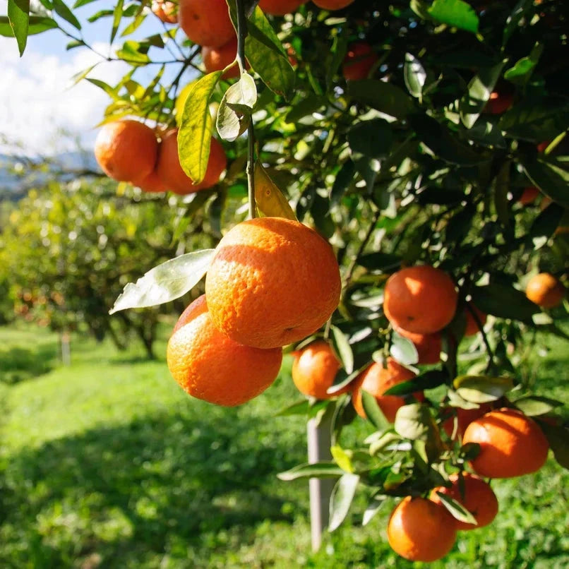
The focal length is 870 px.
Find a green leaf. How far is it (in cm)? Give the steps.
Pixel: (196, 128)
Opposite edges: (190, 177), (203, 75)
Size in pixels = sqrt((203 - 190)**2 + (177 - 75)**2) = 103 px
Physical size ~ 6.4 cm
Distance from the camera = focal length * physical size / size in pixels = 870 * 6.4 / 103 = 54.1 cm
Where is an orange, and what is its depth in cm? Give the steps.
Pixel: (272, 282)
Opposite edges: (210, 309), (332, 254)
Size in pixels = sqrt((332 - 210)**2 + (309 - 254)**2) = 134 px
Physical size ~ 7.9 cm
Distance from the camera = focal length * physical size / size in pixels = 870 * 7.9 / 134 = 51.3 cm
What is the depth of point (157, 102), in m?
0.788
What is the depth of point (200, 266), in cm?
54.3
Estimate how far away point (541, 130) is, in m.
0.673
